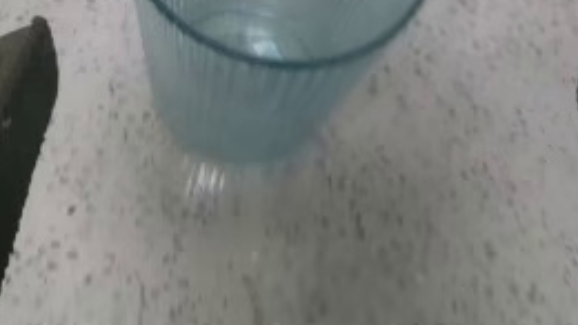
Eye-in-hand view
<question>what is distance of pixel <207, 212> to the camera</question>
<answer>10.7 inches.</answer>
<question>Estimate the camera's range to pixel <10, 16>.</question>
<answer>11.1 inches.</answer>
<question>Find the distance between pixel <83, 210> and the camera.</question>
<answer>10.4 inches.</answer>
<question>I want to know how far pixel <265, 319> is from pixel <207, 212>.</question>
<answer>1.7 inches.</answer>
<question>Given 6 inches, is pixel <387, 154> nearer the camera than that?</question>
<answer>No.</answer>
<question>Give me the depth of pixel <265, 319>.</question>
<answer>10.4 inches.</answer>
